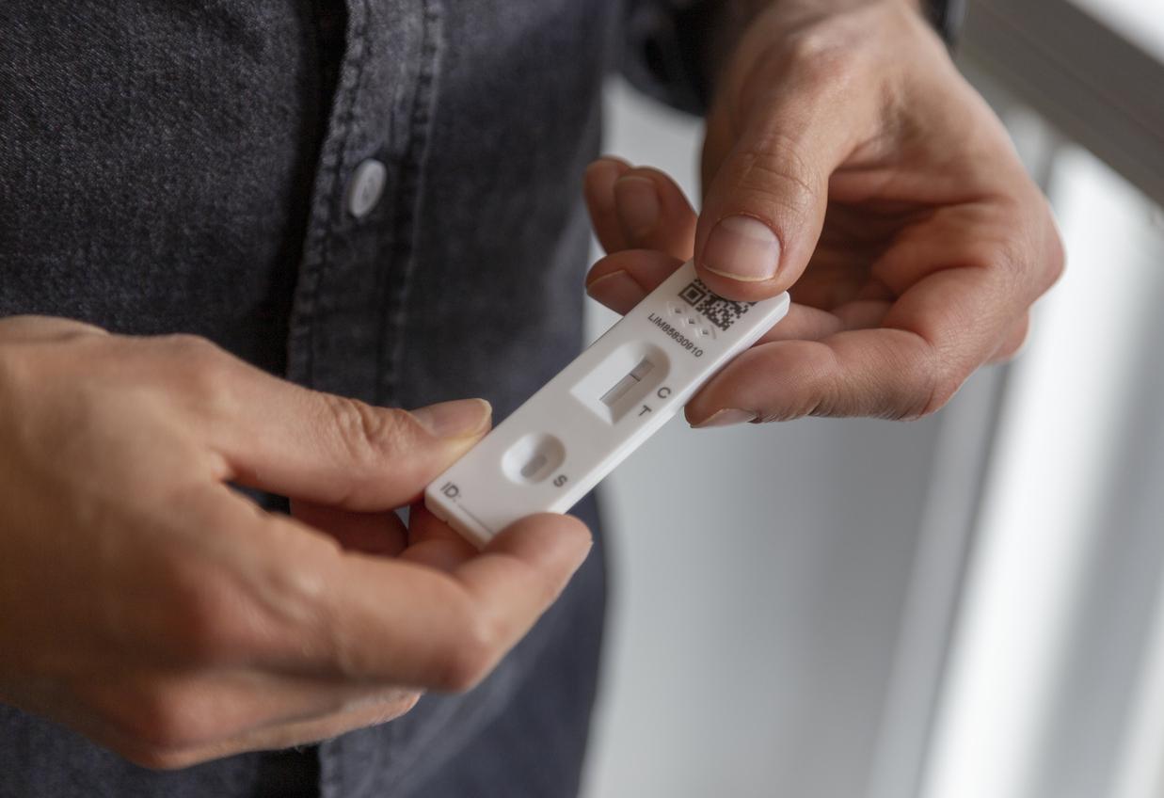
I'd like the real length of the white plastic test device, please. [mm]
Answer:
64 mm
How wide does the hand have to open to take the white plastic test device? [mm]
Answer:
16 mm
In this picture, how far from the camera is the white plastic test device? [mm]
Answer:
264 mm
